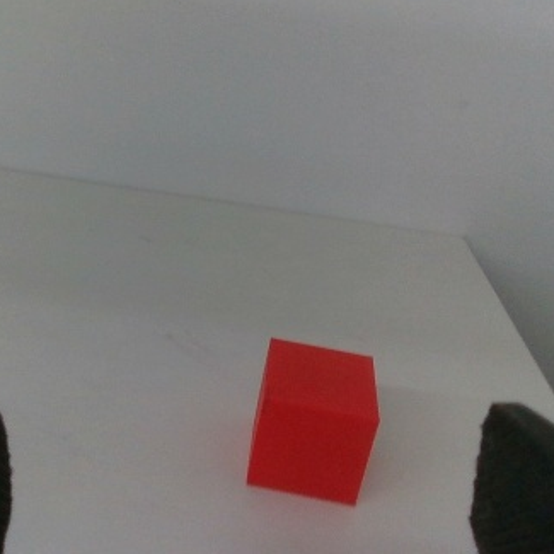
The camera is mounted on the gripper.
- How wide does the red cube measure, in cm? Reply in plain English.
- I'd say 5.1 centimeters.
